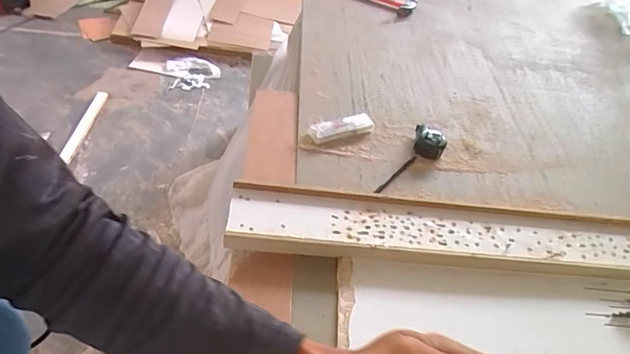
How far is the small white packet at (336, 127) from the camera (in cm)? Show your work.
Endpoints: (308, 135), (372, 120)
True size ≈ 12.5 cm
Size in pixels = sqrt((372 - 308)^2 + (135 - 120)^2) = 66 px
Focal length ≈ 440 px
Distance = focal length * true size / size in pixels = 440 * 12.5 / 66 = 83.3 cm
